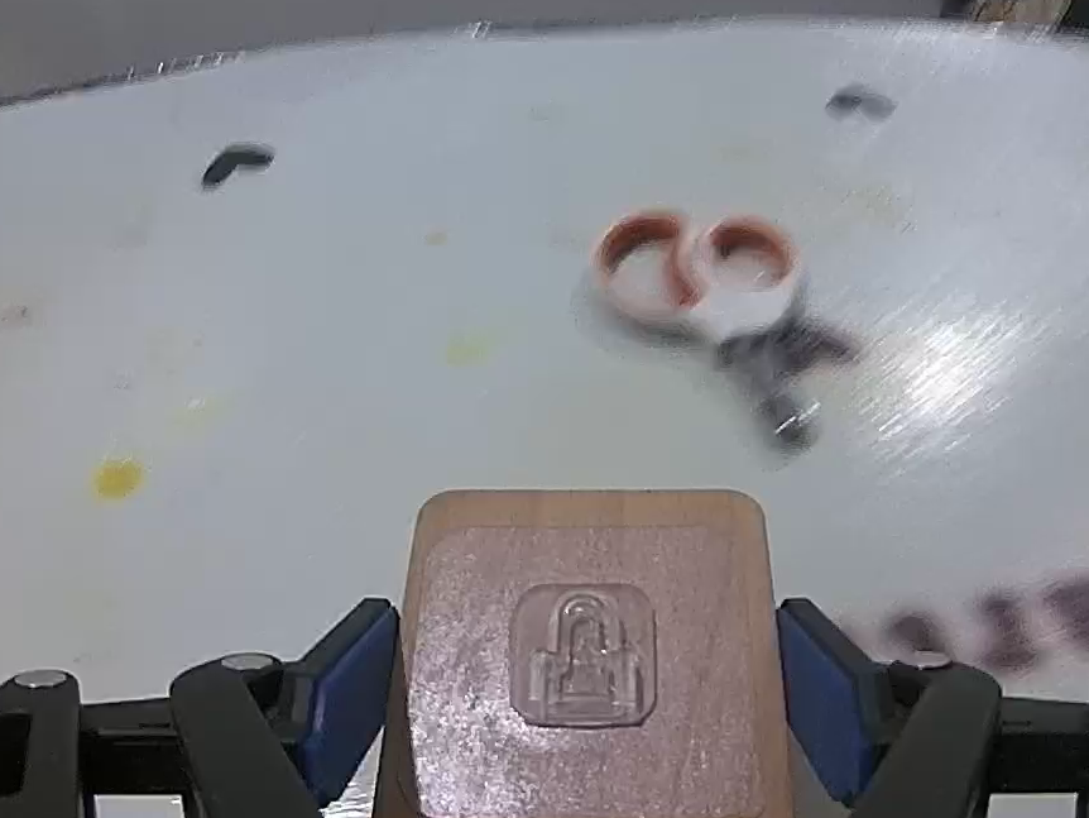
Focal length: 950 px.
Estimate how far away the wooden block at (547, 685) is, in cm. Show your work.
Physical size ≈ 5.3 cm
Edge pixels: (393, 685), (781, 685)
Size in the image = 781 − 393 = 388 px
Distance from the camera = focal length × physical size ÷ size in the image = 950 × 5.3 ÷ 388 = 13.0 cm
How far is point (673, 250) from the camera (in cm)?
28.1
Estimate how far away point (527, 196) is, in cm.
32.0
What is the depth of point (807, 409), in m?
0.242
